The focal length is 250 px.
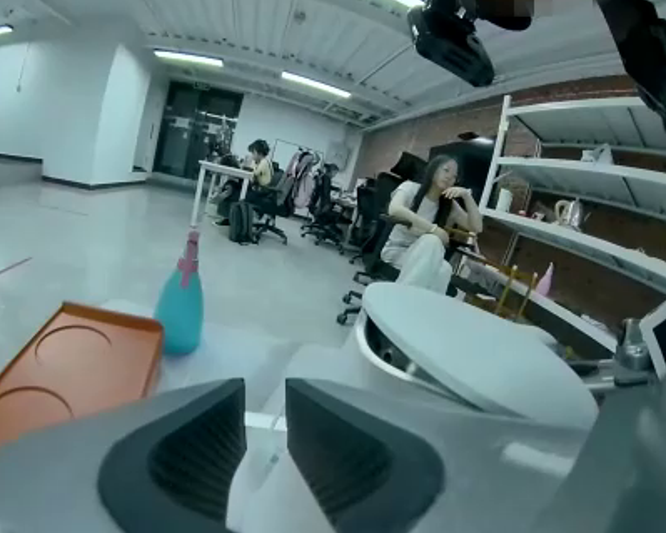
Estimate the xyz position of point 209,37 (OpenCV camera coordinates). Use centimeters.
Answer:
(-171.2, -367.3, 280.2)

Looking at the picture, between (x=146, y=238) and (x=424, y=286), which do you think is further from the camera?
(x=146, y=238)

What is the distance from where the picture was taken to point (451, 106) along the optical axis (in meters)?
3.190

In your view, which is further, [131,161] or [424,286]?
[131,161]

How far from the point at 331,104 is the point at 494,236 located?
378.0 cm

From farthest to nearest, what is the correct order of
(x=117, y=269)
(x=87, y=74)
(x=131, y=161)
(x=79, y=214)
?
(x=131, y=161), (x=87, y=74), (x=79, y=214), (x=117, y=269)

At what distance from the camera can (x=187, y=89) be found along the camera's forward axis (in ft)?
12.011

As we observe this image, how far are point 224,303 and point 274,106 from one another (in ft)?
14.401

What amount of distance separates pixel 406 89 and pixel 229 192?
135.39 inches

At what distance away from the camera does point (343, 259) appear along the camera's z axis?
3.358m

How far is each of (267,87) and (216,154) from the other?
104.11 inches

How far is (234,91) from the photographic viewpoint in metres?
3.973

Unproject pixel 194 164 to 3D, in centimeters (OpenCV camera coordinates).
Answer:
(-260.1, -201.2, 416.0)

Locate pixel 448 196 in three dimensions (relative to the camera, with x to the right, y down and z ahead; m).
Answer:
(0.664, -0.386, 1.421)

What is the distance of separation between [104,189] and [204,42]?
298.5 cm

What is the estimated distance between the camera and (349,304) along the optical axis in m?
1.962

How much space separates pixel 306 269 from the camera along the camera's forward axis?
2419mm

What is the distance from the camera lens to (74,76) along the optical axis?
6.048 ft

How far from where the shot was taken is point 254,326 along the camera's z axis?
1240 millimetres

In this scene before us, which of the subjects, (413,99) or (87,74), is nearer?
(87,74)

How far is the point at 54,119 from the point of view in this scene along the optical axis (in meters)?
1.924

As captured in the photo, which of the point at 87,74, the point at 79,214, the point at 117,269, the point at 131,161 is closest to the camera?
the point at 117,269

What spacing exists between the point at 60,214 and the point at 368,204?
3.394m
